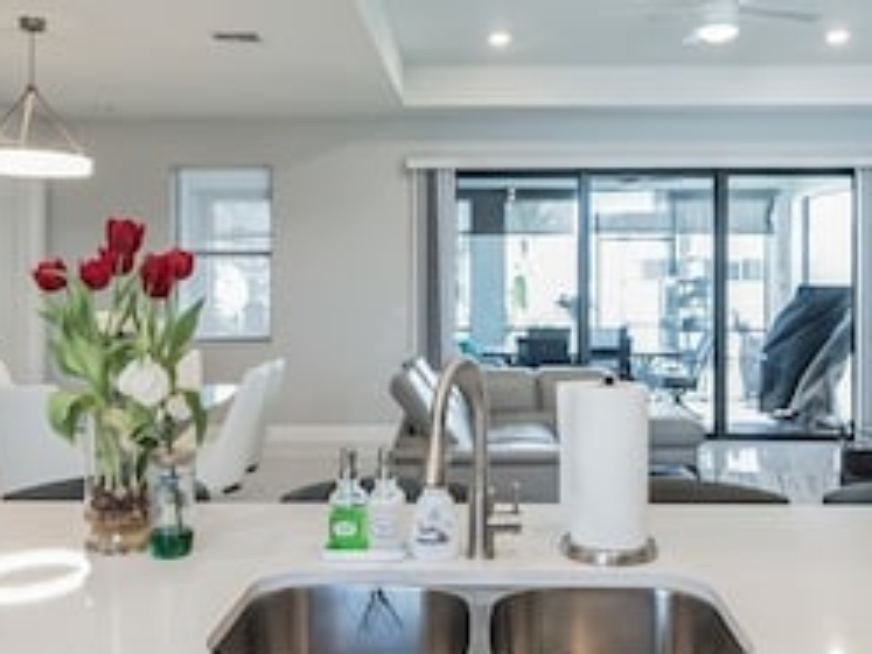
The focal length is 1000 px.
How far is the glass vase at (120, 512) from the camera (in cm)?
175.2
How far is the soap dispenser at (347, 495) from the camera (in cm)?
171.9
